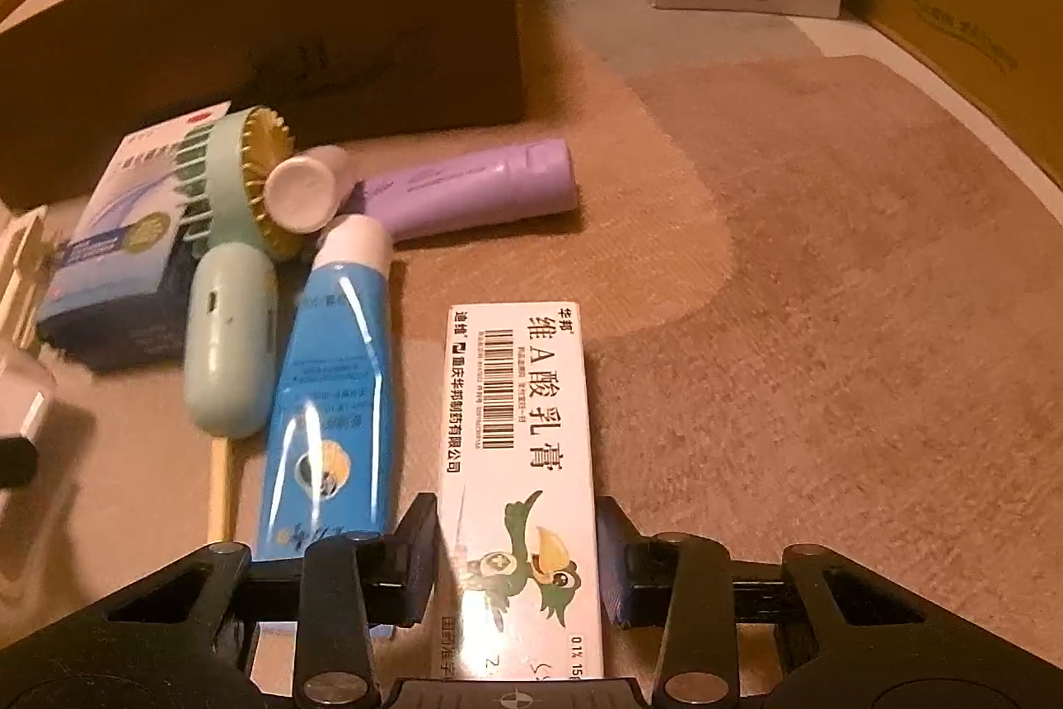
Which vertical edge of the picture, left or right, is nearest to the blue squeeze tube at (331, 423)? Left
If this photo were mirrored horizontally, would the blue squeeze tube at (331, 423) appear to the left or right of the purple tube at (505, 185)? Right
